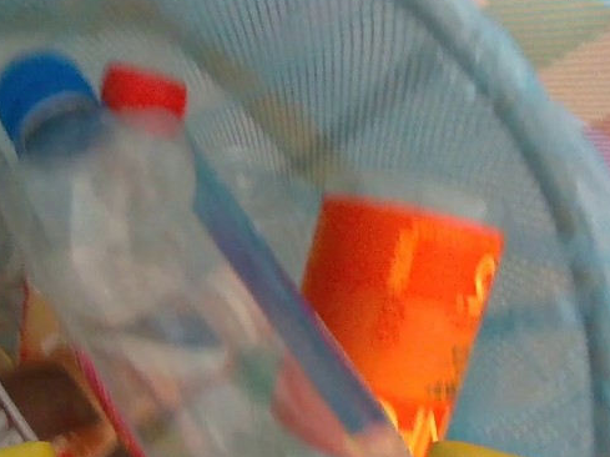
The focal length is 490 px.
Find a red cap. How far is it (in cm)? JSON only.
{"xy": [132, 88], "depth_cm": 16.3}
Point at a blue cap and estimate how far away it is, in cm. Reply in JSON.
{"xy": [35, 78], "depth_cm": 14.4}
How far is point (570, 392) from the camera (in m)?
0.151
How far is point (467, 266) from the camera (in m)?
0.135
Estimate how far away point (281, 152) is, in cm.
22.5
